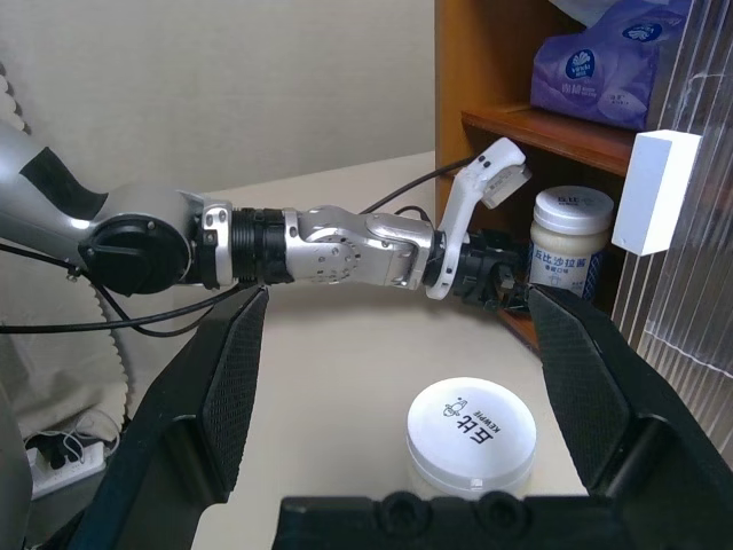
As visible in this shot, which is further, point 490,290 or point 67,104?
point 67,104

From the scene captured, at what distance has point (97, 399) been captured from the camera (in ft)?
3.37

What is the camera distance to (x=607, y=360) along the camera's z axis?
75 millimetres

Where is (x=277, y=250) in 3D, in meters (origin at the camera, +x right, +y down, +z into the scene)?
(-0.058, -0.016, 0.321)

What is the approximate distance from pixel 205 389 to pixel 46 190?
27.0cm

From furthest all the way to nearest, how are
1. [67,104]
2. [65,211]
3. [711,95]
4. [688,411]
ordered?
[67,104] → [65,211] → [711,95] → [688,411]

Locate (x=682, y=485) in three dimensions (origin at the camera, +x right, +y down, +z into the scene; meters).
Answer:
(0.045, 0.030, 0.063)

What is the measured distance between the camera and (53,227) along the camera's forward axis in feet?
0.91

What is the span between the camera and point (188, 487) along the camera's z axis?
7.2cm

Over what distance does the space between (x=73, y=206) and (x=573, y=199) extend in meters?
0.34

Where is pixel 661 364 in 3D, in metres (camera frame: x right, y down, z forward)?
(0.165, 0.050, 0.243)

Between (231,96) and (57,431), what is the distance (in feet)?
2.68

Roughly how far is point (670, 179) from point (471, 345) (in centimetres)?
20.9

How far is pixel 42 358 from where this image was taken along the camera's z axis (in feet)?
3.10

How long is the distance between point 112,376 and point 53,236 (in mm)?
884

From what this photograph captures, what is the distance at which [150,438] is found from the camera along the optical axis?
6.4 centimetres

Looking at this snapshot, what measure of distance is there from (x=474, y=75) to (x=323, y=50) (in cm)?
64.4

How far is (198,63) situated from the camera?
0.86m

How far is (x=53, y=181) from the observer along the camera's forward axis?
0.903ft

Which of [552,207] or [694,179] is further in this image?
[552,207]

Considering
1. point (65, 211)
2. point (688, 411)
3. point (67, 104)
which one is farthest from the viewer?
point (67, 104)

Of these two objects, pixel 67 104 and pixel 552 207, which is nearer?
pixel 552 207

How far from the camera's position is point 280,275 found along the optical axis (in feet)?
1.09
